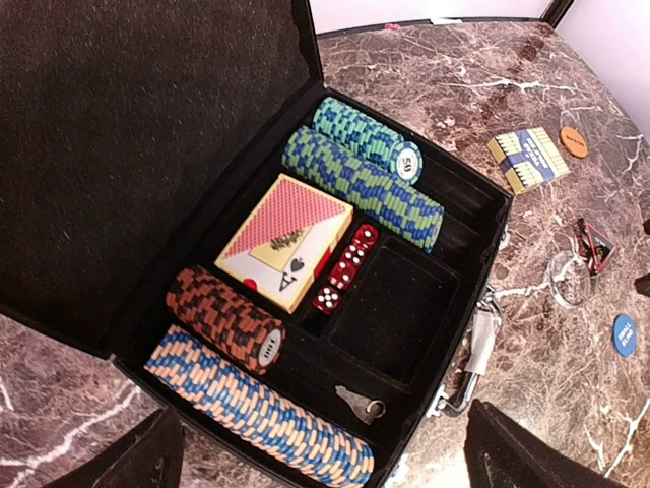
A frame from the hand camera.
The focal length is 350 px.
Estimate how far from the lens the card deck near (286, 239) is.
9.9 inches
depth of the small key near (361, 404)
9.3 inches
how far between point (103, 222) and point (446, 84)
15.3 inches
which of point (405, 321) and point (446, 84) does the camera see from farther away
Point (446, 84)
